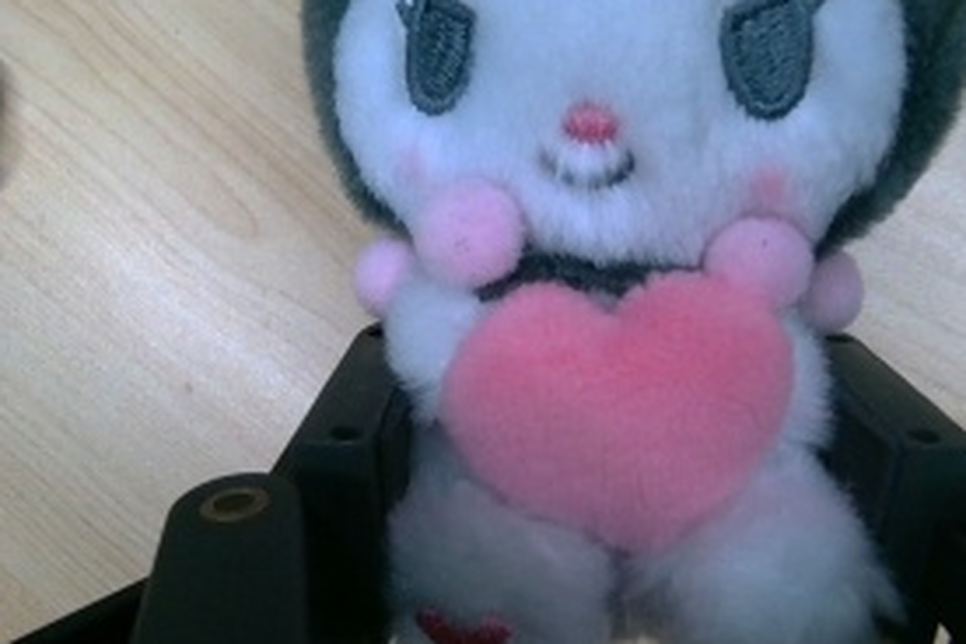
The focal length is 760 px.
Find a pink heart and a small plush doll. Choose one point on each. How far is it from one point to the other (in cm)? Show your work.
Pink heart: at (614, 407), depth ~ 5.7 cm
Small plush doll: at (638, 106), depth ~ 5.9 cm
Offset in the image plane ~ 2.3 cm
Depth offset = 5.9 - 5.7 = 0.2 cm
Distance = sqrt(offset in the image plane**2 + depth offset**2) = sqrt(2.3**2 + 0.2**2) = 2.3 cm
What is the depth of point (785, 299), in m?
0.063
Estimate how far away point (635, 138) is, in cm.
6.0
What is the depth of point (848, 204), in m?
0.065
